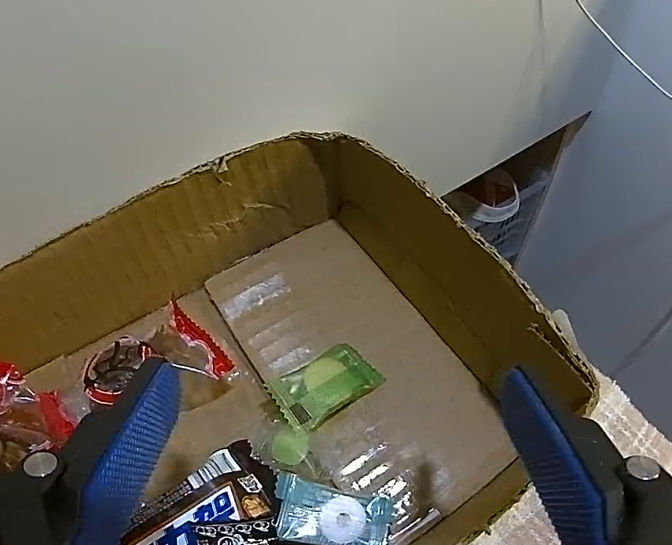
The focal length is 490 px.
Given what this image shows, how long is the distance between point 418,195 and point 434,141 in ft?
0.69

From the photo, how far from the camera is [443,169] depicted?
0.42m

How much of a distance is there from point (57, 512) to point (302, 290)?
0.17 m

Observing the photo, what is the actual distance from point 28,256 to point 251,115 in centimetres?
14.4

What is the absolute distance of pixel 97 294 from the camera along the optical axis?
0.20 meters

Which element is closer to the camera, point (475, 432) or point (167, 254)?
point (475, 432)

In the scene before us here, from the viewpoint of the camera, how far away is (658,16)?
38.3 cm

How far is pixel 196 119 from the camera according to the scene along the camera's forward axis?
9.38 inches

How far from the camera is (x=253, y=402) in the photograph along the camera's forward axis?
0.20 metres

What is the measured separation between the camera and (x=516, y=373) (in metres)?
0.11

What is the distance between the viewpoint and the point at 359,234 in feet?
0.81

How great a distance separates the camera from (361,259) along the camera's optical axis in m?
0.24

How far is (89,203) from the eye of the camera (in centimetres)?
23.2

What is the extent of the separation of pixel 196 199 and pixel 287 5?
11.0cm

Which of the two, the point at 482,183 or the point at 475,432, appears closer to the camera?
the point at 475,432

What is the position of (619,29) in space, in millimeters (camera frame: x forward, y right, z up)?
(428, 322, 269)

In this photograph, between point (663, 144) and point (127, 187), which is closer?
point (127, 187)

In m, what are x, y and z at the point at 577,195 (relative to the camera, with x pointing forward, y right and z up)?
(0.629, 0.346, 0.106)

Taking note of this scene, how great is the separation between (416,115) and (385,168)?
16.5 centimetres

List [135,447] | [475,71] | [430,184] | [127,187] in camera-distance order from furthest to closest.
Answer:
[430,184] > [475,71] > [127,187] > [135,447]

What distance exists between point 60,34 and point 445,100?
0.910ft

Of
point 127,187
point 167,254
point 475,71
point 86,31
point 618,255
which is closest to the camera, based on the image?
point 86,31

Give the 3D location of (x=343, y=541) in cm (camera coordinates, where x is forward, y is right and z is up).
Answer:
(15.7, 0.2, -9.8)
